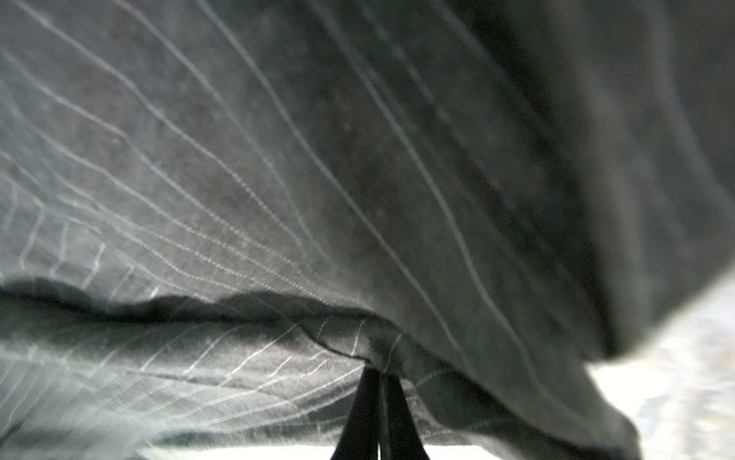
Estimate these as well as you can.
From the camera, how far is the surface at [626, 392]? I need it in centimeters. Roughly 8.1 cm
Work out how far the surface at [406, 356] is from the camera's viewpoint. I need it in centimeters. Roughly 8.6 cm
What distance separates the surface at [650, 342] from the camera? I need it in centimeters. Roughly 7.2 cm
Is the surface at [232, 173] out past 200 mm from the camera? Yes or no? No
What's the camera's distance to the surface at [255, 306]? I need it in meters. Roughly 0.098 m
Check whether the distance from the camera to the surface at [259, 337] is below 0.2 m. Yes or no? Yes
